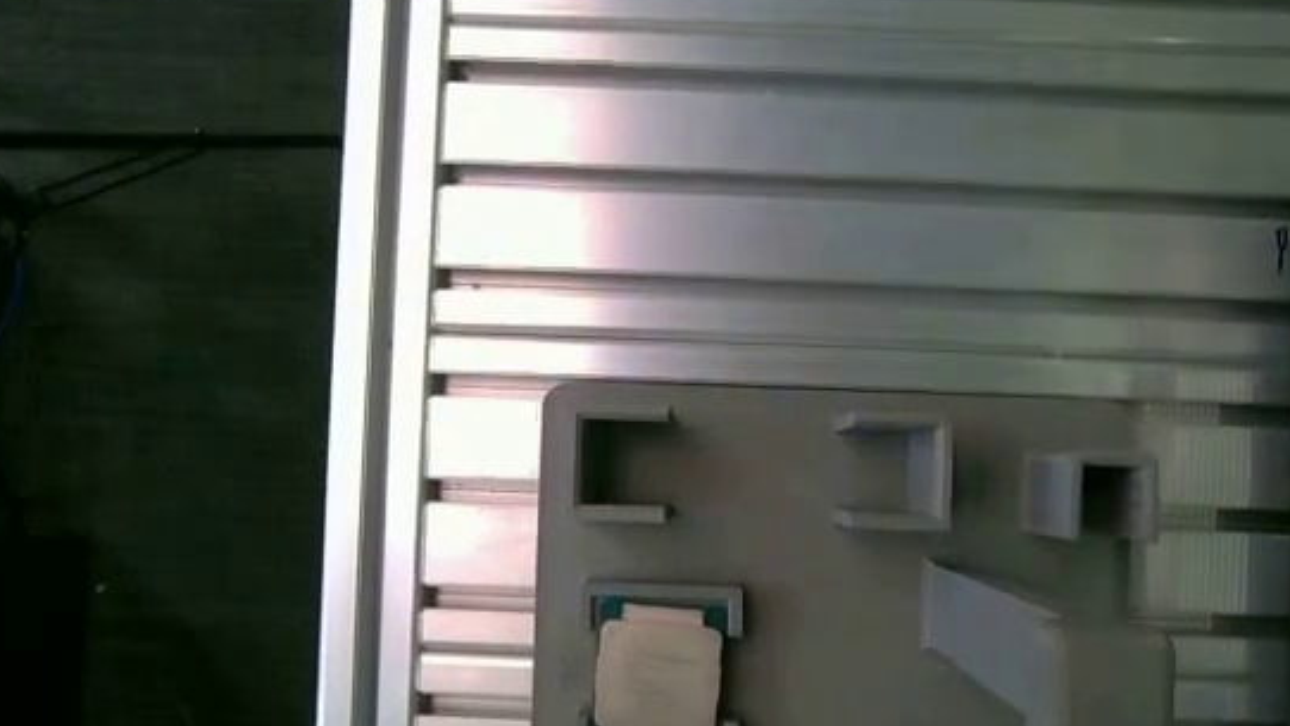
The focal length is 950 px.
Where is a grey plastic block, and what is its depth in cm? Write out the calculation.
Location: (1100, 493)
Edges: (1022, 495), (1157, 495)
Size in the image = 1157 - 1022 = 135 px
Physical size ≈ 4.6 cm
Depth = focal length * physical size / size in the image = 950 * 4.6 / 135 = 32.4 cm
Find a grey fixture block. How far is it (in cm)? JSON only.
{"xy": [924, 432], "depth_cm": 32.2}
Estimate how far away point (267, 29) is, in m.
1.224
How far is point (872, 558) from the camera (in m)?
0.346
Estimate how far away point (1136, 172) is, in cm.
35.7
